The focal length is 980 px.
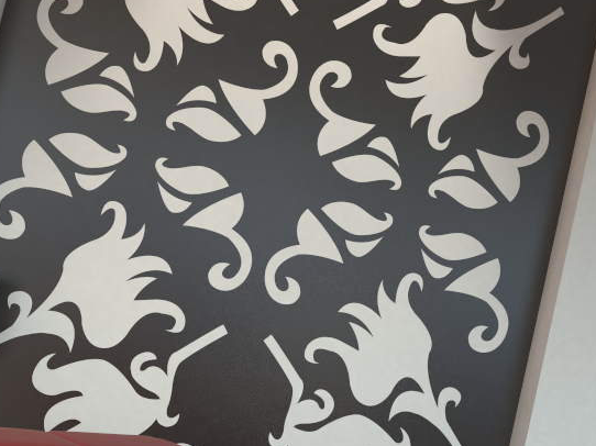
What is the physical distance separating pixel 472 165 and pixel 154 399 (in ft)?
5.34

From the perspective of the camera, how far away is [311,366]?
13.1 feet

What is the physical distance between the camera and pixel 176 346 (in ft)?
13.0

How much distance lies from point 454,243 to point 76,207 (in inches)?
60.7

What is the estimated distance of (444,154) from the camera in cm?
411

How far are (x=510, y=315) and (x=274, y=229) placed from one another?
3.48ft

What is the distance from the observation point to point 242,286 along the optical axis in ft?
13.1

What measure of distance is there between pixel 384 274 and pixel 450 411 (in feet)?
2.10

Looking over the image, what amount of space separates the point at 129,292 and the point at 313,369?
802 mm

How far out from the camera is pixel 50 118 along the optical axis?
400 cm

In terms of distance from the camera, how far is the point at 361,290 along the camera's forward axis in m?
4.02

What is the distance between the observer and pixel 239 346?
397cm

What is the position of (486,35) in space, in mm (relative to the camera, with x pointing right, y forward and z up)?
(807, 4172, 801)

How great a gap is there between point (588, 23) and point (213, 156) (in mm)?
1721

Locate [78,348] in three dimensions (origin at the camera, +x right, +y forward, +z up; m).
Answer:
(-0.86, 3.92, -0.50)

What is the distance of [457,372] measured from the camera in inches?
158

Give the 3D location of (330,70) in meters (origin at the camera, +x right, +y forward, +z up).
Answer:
(0.14, 4.11, 0.63)

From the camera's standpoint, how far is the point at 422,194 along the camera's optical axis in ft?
13.4
